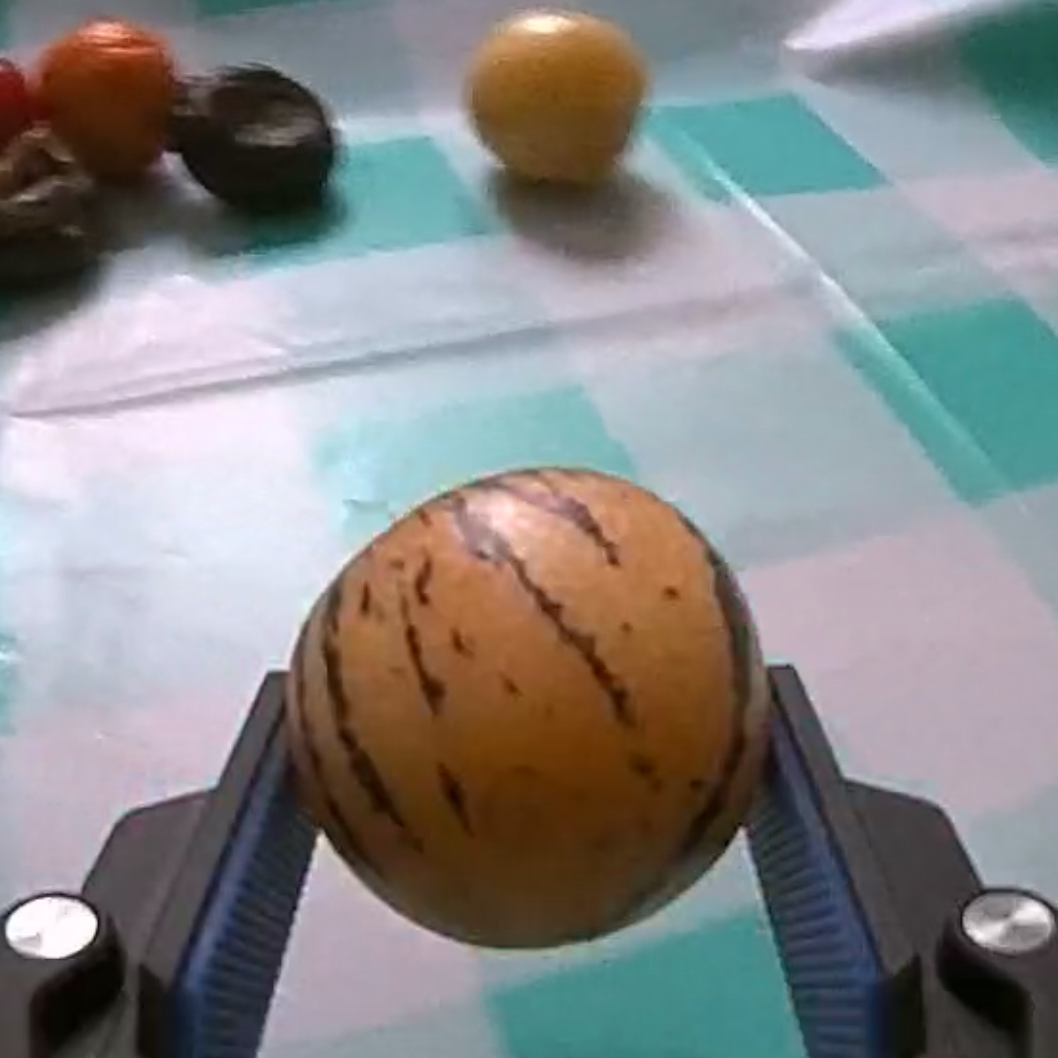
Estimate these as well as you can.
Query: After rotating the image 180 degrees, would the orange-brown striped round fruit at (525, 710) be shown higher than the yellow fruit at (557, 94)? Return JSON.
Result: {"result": "yes"}
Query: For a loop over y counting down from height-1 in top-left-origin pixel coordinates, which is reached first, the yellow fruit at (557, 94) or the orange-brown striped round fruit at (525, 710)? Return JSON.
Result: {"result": "the orange-brown striped round fruit"}
